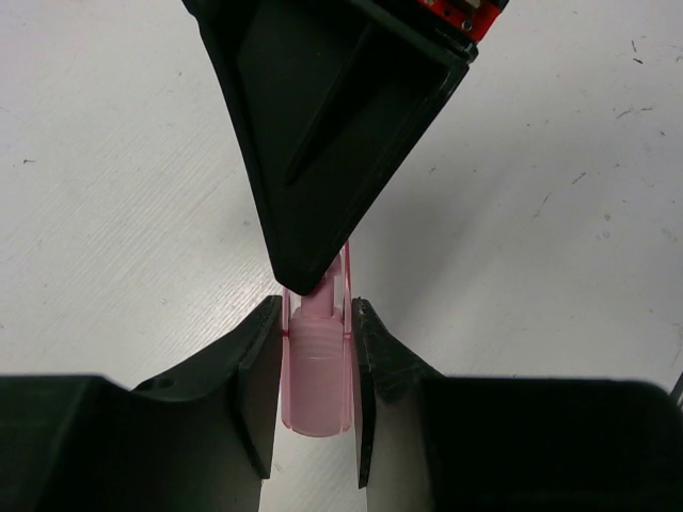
**What depth does the camera see the spot at pixel <86, 265> at? Use a full sentence.**
Relative to the camera, the spot at pixel <86, 265> sits at a depth of 336 millimeters.

**Straight-line distance, the spot at pixel <115, 411> to the spot at pixel <86, 265>? Use a full sentence.**
A string stretched from the spot at pixel <115, 411> to the spot at pixel <86, 265> would measure 345 millimeters.

**Given the spot at pixel <658, 316> and the spot at pixel <213, 62>, return the one closer to the camera. Use a full sentence.**
Weighing the spot at pixel <658, 316> against the spot at pixel <213, 62> for camera distance, the nearer is the spot at pixel <213, 62>.

**Depth of the spot at pixel <275, 323> from the viewer? Use a full sentence.**
The picture puts the spot at pixel <275, 323> at a depth of 121 millimeters.

**depth of the spot at pixel <576, 116>
Use a full sentence.**
From the viewpoint of this photo, the spot at pixel <576, 116> is 371 millimeters away.

**Does the spot at pixel <102, 163> fall at a range of less than 700 millimeters from the camera?**
yes

